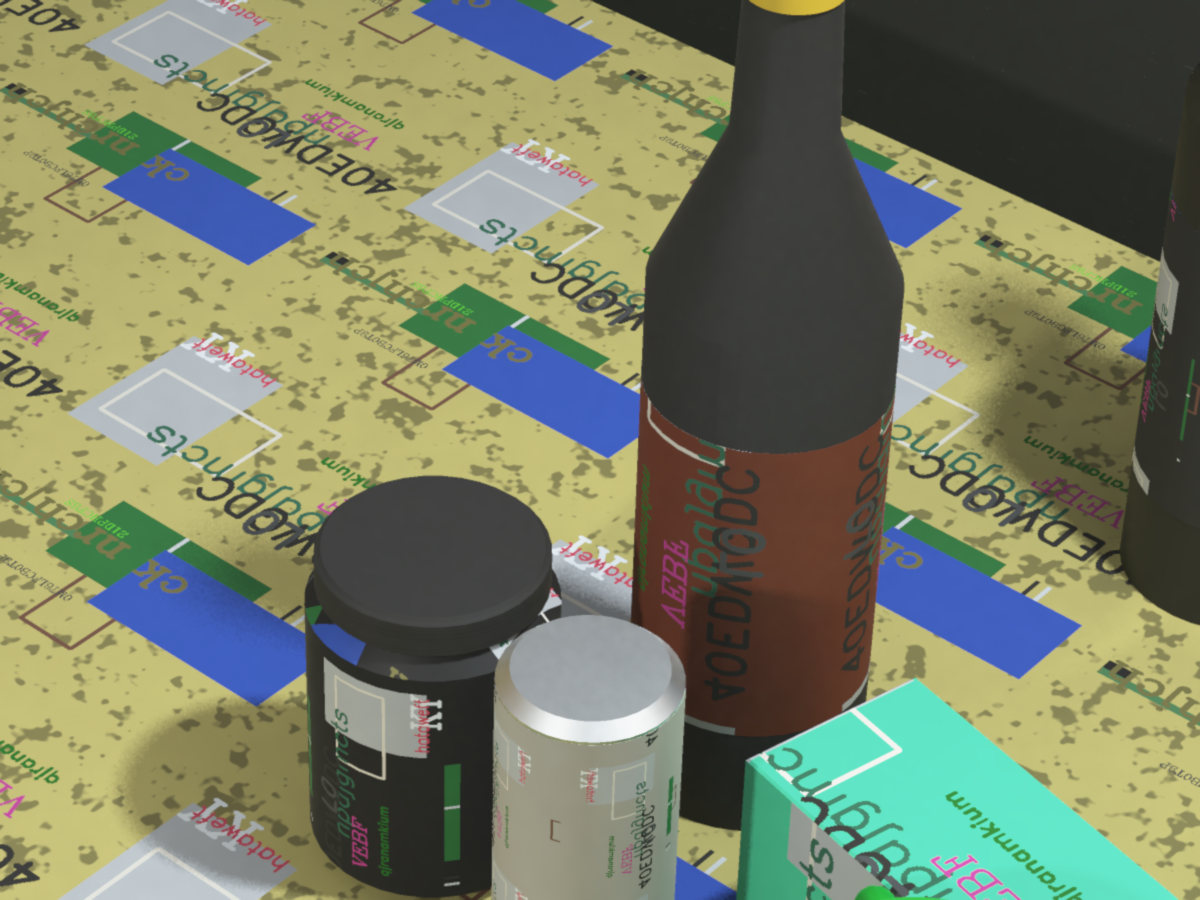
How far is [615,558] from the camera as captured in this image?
1.288 meters

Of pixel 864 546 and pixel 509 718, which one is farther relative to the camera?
pixel 864 546

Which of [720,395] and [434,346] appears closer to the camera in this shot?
[720,395]

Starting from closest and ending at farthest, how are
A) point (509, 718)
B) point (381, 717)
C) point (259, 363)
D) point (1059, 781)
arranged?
point (509, 718) → point (381, 717) → point (1059, 781) → point (259, 363)

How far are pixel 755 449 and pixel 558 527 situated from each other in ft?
0.723

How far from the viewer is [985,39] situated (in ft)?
5.548

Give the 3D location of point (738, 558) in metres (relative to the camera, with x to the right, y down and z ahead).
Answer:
(0.041, 0.032, 1.116)

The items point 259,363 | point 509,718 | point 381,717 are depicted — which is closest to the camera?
point 509,718

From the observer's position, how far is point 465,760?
1114 millimetres

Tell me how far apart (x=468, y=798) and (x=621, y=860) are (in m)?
0.088

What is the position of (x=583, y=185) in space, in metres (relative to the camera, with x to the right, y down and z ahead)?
(-0.006, -0.104, 1.470)

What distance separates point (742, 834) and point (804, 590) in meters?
0.076

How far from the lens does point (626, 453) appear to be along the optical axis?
1.335m

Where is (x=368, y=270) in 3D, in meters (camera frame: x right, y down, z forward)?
(-0.088, -0.068, 1.420)

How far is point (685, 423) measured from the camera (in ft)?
3.596

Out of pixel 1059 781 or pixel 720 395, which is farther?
pixel 1059 781

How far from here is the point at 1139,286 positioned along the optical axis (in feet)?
4.677

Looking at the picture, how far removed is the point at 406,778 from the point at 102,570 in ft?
0.662

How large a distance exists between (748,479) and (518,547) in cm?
7.2

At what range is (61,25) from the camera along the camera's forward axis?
1555 millimetres

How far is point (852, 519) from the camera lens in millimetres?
1118

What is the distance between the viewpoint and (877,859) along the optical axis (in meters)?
1.057

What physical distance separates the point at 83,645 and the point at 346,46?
387mm
